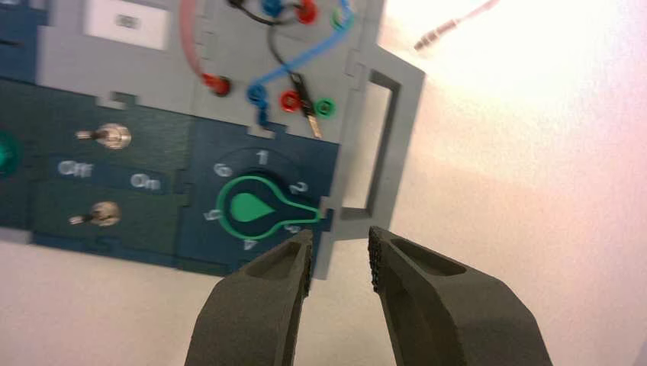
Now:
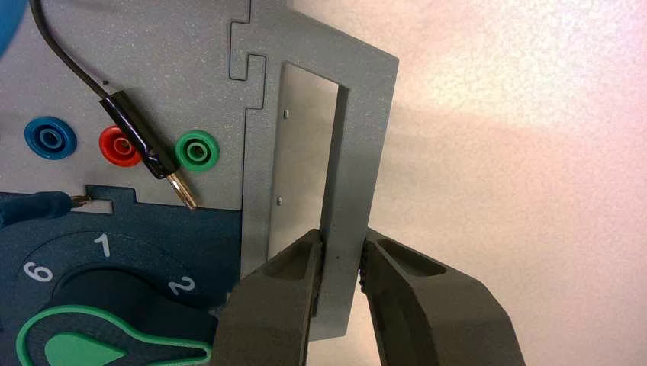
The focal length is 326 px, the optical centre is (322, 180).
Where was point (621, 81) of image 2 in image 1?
[554, 122]
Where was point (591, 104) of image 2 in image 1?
[538, 135]
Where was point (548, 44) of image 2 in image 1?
[509, 96]
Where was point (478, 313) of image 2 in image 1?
on the gripper
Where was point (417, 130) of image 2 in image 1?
[432, 140]
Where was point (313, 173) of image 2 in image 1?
[367, 161]
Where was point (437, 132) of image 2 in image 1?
[444, 143]
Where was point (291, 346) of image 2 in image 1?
on the gripper
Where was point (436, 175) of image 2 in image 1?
[444, 172]
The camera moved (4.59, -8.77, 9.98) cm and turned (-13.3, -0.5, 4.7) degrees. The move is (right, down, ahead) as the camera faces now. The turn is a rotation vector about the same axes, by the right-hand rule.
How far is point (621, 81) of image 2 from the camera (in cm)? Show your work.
Same point in image 1: (554, 122)
Lens distortion: small
With the camera's turn undone = (554, 122) rotated by (13.3, 0.5, -4.7) degrees = (568, 17)
Parallax in y = 17 - 81 = -64 px
Pixels from centre = 17 - 180 = -163 px
Depth = (focal length · move down - pixels from centre · move ahead) / parallax = (326 · (-8.77) - (-163) · 9.98) / (-64) = (-2859.02 - (-1626.74)) / (-64) = -1232.28 / (-64) = 19.3 cm
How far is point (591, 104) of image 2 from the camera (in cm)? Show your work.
Same point in image 1: (538, 135)
Lens distortion: small
With the camera's turn undone = (538, 135) rotated by (13.3, 0.5, -4.7) degrees = (549, 34)
Parallax in y = 34 - 104 = -70 px
Pixels from centre = 34 - 180 = -146 px
Depth = (focal length · move down - pixels from centre · move ahead) / parallax = (326 · (-8.77) - (-146) · 9.98) / (-70) = (-2859.02 - (-1457.08)) / (-70) = -1401.94 / (-70) = 20.0 cm
